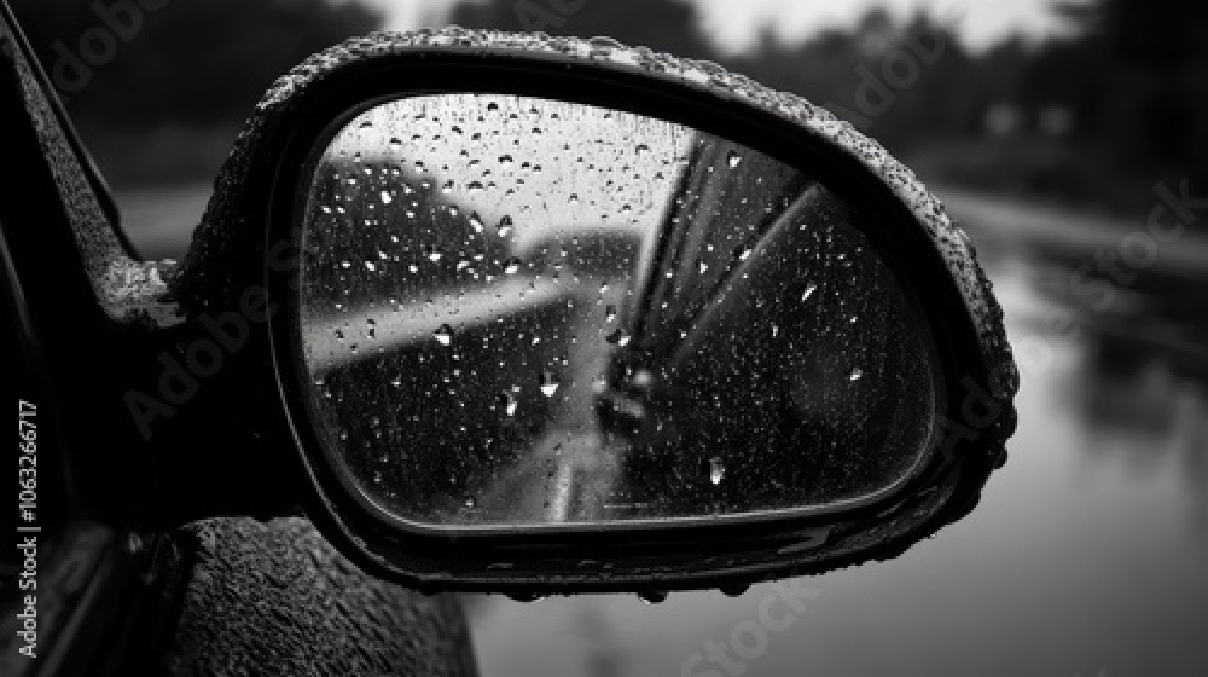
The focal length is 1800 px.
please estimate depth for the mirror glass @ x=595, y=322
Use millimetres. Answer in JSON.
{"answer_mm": 519}

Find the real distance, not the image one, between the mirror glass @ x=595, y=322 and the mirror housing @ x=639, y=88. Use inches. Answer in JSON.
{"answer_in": 3.2}

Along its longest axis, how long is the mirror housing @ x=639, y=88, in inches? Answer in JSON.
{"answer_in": 8.5}

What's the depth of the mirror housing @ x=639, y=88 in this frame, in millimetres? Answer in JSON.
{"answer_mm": 466}

